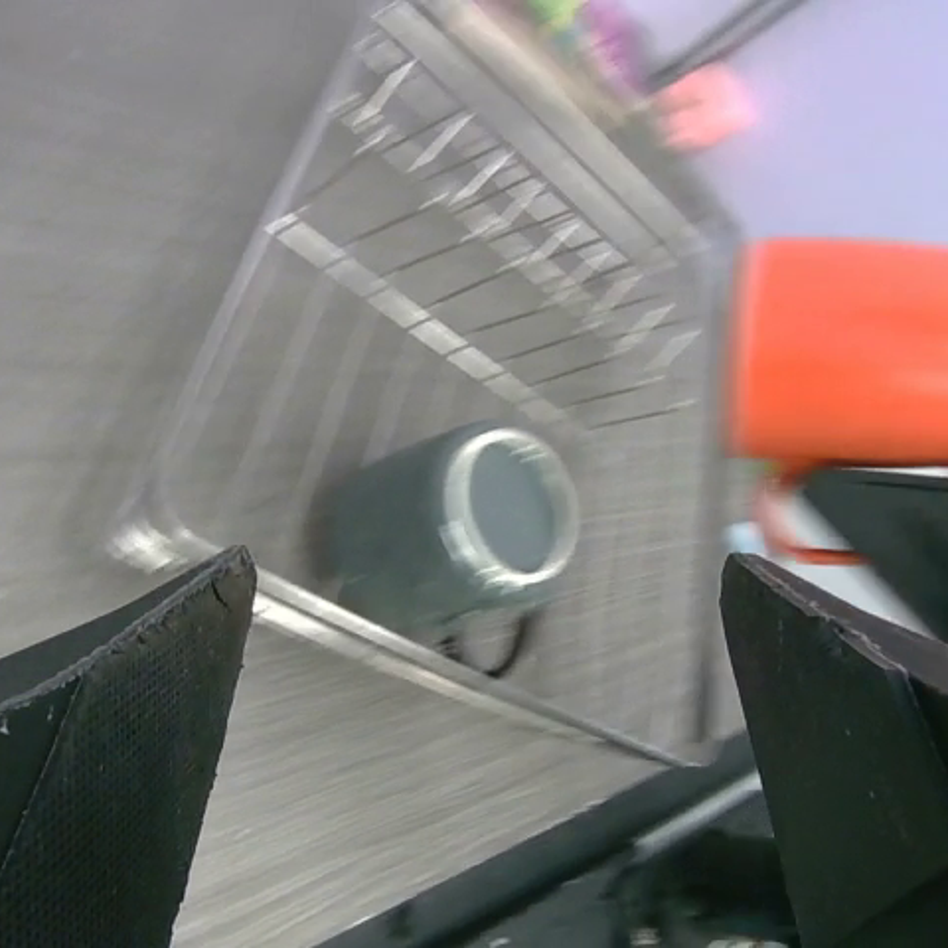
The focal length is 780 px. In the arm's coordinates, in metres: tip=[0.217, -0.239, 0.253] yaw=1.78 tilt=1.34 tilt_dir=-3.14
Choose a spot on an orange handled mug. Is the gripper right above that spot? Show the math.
Orange handled mug: pixel (881, 354)
Going straight down, the gripper lands at: (111, 688)
Error right in the picture ≈ 0.135 m
Error up in the picture ≈ 0.090 m
Picture right, in the arm's axes = (cos(yaw), sin(yaw)) = (cos(1.78), sin(1.78)) = (-0.208, 0.978)
Picture up, in the arm's axes = (-sin(yaw), cos(yaw)) = (-0.978, -0.208)
Move = error right · picture right + error up · picture up = 0.135 · (-0.208, 0.978) + 0.090 · (-0.978, -0.208) = (-0.116, 0.113) m
Target = tip + move = (0.217, -0.239) + (-0.116, 0.113) = (0.101, -0.126) m
Distance to move = √((-0.116)² + 0.113²) = 0.162 m
Lined up (within 0.02 m)? 0.162 ≥ 0.02, so no
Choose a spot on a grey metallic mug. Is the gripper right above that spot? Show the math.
Grey metallic mug: pixel (457, 528)
Going straight down, the gripper lands at: (111, 688)
Error right in the picture ≈ 0.090 m
Error up in the picture ≈ 0.062 m
Picture right, in the arm's axes = (cos(yaw), sin(yaw)) = (cos(1.78), sin(1.78)) = (-0.208, 0.978)
Picture up, in the arm's axes = (-sin(yaw), cos(yaw)) = (-0.978, -0.208)
Move = error right · picture right + error up · picture up = 0.090 · (-0.208, 0.978) + 0.062 · (-0.978, -0.208) = (-0.079, 0.075) m
Target = tip + move = (0.217, -0.239) + (-0.079, 0.075) = (0.138, -0.164) m
Distance to move = √((-0.079)² + 0.075²) = 0.109 m
Lined up (within 0.02 m)? 0.109 ≥ 0.02, so no
